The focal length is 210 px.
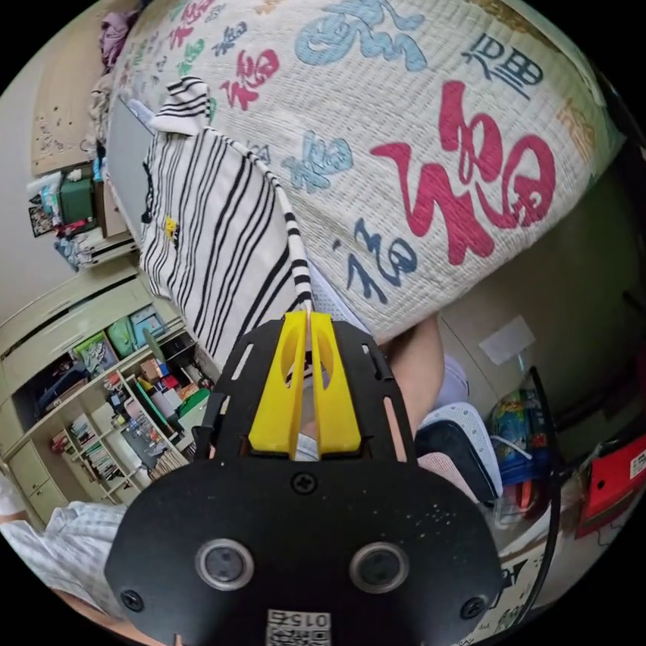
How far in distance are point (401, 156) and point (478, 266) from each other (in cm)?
14.2

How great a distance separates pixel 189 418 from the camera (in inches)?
67.49

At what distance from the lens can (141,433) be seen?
141.6 centimetres

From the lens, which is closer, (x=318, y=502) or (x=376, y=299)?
(x=318, y=502)

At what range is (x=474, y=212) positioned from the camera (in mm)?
164

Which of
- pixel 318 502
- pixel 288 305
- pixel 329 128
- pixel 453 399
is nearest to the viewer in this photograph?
pixel 318 502

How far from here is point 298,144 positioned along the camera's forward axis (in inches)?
8.15

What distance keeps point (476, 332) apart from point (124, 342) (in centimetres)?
275.6

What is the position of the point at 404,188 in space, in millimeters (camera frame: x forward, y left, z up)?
(186, -86, 137)

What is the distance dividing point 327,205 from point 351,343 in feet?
0.657

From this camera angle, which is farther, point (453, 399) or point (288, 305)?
point (453, 399)

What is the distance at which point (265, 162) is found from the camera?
237 mm

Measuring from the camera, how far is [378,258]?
9.22 inches

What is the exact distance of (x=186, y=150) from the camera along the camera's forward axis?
0.923ft

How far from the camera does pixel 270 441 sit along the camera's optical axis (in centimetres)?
5.9

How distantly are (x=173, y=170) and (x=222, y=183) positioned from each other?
0.193 m

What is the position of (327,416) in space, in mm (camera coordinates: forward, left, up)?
(68, -2, -31)

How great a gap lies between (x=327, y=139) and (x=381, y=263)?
0.523ft

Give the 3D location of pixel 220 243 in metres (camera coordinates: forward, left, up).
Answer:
(0.339, 0.183, 0.143)

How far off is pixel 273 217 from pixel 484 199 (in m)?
0.259

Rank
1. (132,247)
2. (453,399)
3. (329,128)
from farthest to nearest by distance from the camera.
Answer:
(132,247)
(453,399)
(329,128)

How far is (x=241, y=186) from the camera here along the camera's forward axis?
0.272 meters

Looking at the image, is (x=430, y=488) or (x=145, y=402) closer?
(x=430, y=488)
